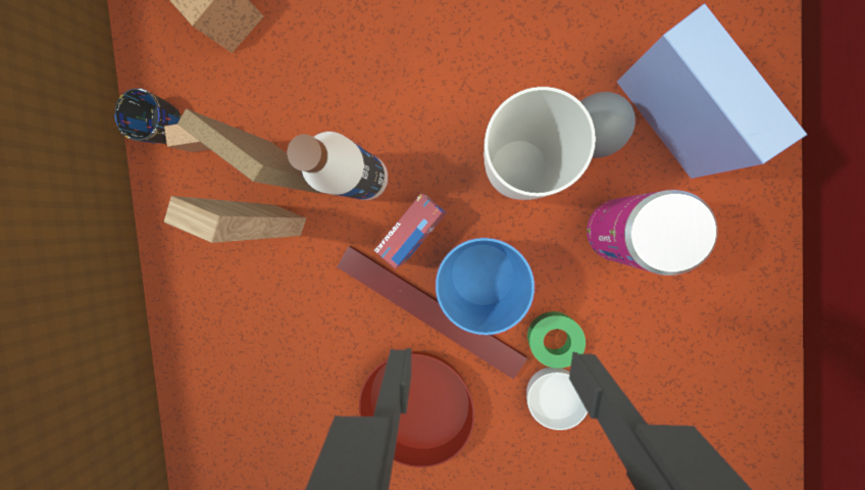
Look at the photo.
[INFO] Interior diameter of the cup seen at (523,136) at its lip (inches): 3.2 inches
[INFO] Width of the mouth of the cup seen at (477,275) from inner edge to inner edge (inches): 3.7 inches
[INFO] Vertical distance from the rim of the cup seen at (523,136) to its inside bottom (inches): 5.2 inches
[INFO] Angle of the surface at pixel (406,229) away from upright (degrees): 90°
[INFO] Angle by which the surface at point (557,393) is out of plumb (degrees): 90°
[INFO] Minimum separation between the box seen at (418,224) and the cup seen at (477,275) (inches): 1.4 inches
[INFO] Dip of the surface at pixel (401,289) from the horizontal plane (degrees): 0°
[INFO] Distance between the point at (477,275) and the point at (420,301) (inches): 3.1 inches
